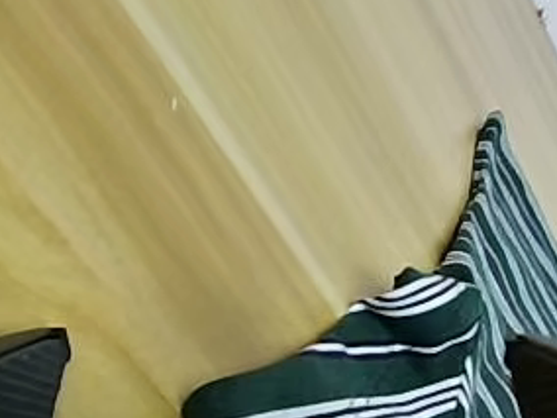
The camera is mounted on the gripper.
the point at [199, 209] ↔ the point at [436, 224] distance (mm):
149
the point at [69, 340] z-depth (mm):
102
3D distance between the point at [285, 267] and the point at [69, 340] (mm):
70
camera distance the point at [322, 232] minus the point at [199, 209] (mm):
40
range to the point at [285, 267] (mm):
160
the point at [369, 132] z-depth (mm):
243
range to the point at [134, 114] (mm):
137
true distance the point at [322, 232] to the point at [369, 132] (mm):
75
